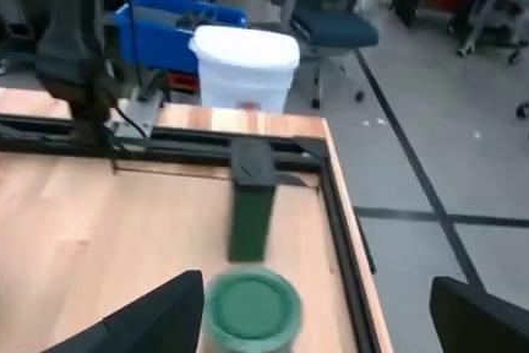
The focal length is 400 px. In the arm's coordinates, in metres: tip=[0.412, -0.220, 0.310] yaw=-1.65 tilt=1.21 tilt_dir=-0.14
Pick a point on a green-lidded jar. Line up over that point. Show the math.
Green-lidded jar: at (247, 331)
Where the gripper would land: below the picture
Error right in the picture ≈ -0.016 m
Error up in the picture ≈ 0.022 m
Picture right, in the arm's axes = (cos(yaw), sin(yaw)) = (cos(-1.65), sin(-1.65)) = (-0.079, -0.997)
Picture up, in the arm's axes = (-sin(yaw), cos(yaw)) = (0.997, -0.079)
Move = error right * picture right + error up * picture up = -0.016 * (-0.079, -0.997) + 0.022 * (0.997, -0.079) = (0.023, 0.014) m
Target = tip + move = (0.412, -0.220) + (0.023, 0.014) = (0.435, -0.206) m
Length of the move = sqrt(0.023^2 + 0.014^2) = 0.027 m
Already lined up (within 0.02 m)? 0.027 >= 0.02, so no
